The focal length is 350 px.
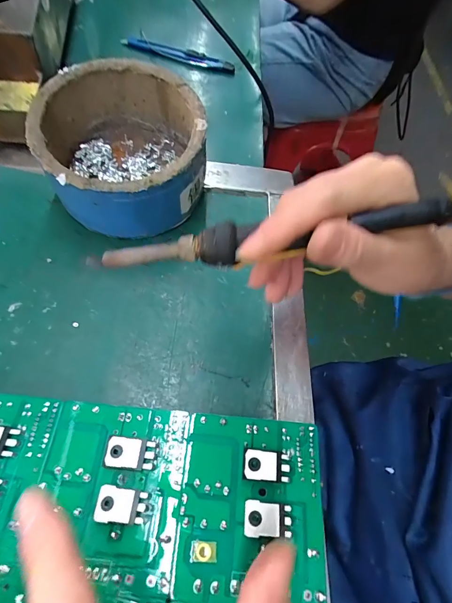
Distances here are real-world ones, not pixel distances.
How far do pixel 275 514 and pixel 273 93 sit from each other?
865mm

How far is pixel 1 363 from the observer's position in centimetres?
22.4

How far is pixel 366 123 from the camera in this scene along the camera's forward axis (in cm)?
93.6

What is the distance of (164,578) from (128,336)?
137 millimetres

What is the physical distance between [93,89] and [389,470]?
0.388m

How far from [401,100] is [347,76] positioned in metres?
0.350

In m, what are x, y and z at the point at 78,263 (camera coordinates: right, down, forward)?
(-0.112, -0.029, 0.265)

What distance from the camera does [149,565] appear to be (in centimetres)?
16.3

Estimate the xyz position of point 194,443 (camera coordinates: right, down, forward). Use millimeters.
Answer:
(-17, 78, 191)

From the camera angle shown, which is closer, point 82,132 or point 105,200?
point 105,200

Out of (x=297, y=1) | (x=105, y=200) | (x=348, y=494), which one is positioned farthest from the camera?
(x=297, y=1)

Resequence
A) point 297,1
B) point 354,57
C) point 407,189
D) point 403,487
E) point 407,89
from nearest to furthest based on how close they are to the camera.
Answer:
point 407,189
point 403,487
point 297,1
point 354,57
point 407,89

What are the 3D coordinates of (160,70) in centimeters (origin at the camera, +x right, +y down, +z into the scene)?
(-4.9, -17.3, 26.1)

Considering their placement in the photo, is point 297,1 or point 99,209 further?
point 297,1

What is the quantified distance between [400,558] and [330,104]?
88.4 cm

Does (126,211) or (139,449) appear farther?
(126,211)

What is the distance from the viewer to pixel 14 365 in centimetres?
22.4

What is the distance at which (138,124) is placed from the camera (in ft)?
1.029

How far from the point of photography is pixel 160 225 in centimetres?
27.4

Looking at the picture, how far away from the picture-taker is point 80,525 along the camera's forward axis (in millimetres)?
168

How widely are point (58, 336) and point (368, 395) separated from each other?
0.282 m

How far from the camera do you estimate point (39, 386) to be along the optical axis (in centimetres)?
21.7

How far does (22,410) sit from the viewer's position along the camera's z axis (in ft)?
0.633
